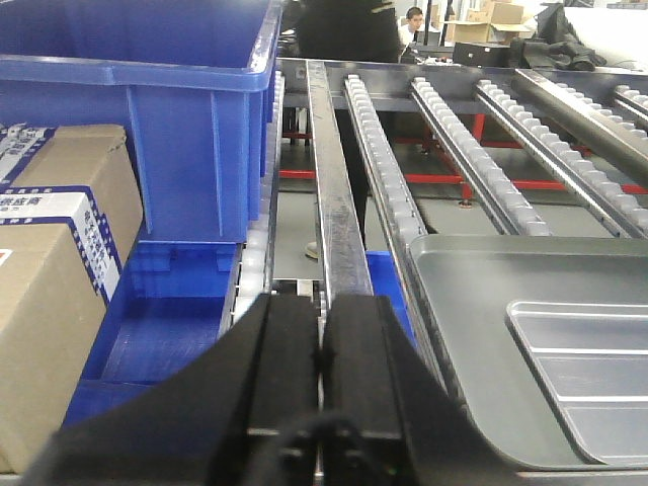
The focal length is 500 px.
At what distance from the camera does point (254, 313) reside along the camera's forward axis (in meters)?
0.106

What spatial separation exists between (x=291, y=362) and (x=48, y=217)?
0.873ft

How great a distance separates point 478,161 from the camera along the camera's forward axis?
732mm

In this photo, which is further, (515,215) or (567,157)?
(567,157)

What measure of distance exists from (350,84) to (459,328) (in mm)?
790

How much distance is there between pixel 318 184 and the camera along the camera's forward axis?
0.594m

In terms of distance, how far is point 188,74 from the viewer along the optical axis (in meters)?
0.368

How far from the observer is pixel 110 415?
0.065 m

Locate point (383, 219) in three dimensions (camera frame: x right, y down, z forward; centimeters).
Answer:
(7.6, -0.2, 53.4)

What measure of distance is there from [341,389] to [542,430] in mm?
289

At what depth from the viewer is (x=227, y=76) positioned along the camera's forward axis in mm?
360

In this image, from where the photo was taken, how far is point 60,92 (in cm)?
37.5

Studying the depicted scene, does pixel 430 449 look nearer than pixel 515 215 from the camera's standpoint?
Yes

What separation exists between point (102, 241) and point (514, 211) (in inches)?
17.61

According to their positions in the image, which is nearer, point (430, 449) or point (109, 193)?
point (430, 449)

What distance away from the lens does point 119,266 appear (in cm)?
42.1

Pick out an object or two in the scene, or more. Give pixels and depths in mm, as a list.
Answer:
- ribbed blue box (131, 112): 389 mm

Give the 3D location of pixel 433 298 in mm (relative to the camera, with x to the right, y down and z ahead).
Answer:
(102, 65, 424)
